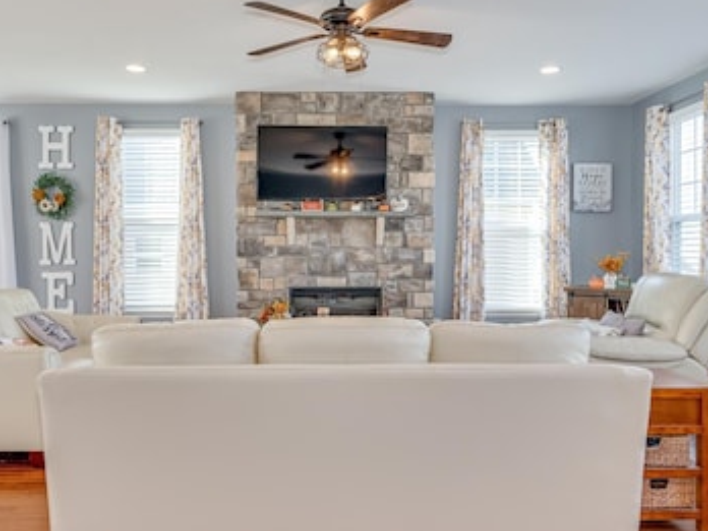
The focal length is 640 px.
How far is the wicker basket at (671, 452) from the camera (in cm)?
269.1
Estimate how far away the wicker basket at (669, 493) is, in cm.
271.1
